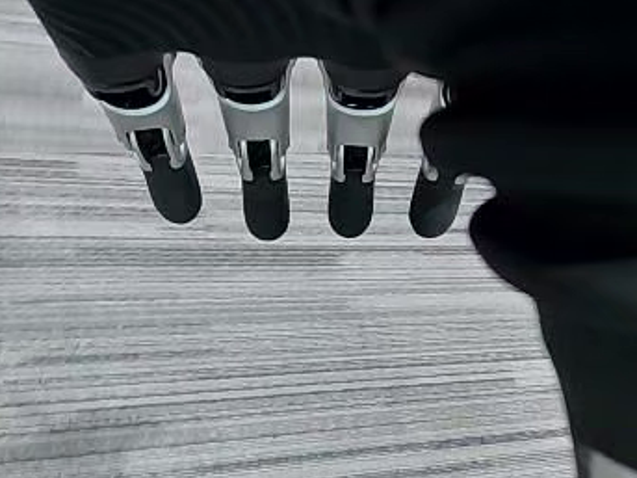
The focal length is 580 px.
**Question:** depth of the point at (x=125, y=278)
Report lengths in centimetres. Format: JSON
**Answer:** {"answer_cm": 60}

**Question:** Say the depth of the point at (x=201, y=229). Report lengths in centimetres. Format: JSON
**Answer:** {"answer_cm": 65}

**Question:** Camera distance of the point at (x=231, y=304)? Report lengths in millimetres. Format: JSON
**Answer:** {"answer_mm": 616}

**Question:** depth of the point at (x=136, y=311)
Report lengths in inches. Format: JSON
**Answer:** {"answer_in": 23}

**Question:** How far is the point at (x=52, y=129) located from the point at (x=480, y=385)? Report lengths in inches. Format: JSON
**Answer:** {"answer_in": 22}

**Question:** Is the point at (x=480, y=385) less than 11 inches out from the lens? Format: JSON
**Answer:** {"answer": false}

